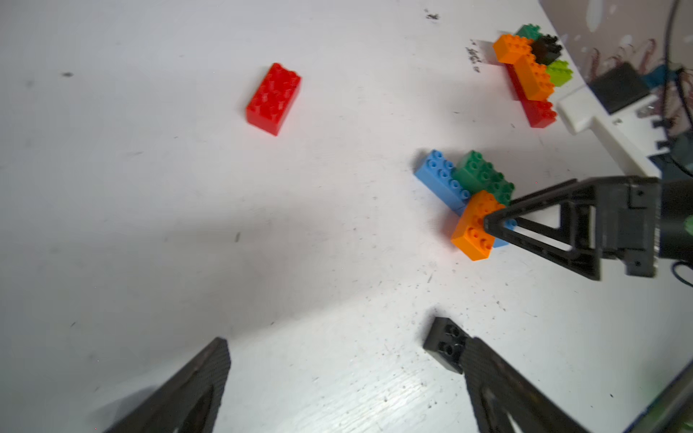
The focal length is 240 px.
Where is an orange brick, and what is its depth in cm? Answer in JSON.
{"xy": [470, 238], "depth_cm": 23.3}
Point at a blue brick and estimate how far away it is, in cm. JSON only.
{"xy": [434, 173], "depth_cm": 26.8}
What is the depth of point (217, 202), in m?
0.21
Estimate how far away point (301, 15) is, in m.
0.31
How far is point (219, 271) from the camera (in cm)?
19.5
